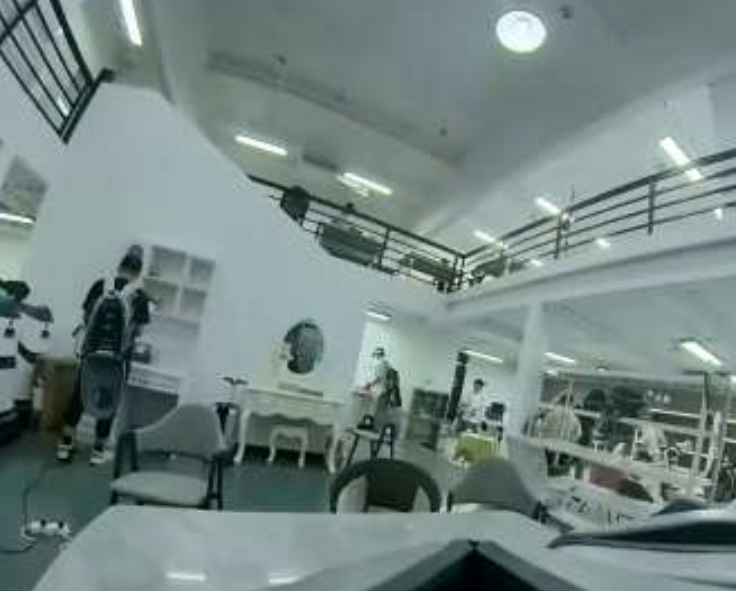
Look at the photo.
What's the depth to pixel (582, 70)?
The scene depth at pixel (582, 70) is 3.78 m.
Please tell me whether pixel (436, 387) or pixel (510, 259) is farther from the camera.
Of pixel (436, 387) and pixel (510, 259), the more distant from the viewpoint is pixel (436, 387).
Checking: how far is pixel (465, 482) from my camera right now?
The depth of pixel (465, 482) is 1.50 m.
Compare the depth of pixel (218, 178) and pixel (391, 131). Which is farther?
Between pixel (391, 131) and pixel (218, 178), the one that lies farther from the camera is pixel (391, 131).
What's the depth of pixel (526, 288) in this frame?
The z-distance from the camera to pixel (526, 288) is 3.86 m.
